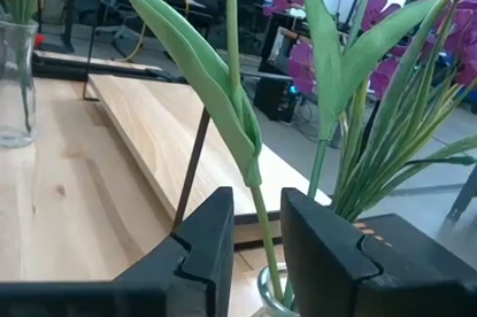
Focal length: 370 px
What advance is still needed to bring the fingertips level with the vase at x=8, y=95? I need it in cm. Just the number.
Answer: 30.7
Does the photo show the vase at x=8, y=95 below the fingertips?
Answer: no
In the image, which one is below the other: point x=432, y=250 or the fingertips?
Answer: point x=432, y=250
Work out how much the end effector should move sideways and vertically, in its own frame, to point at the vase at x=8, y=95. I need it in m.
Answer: left: 0.257; down: 0.040
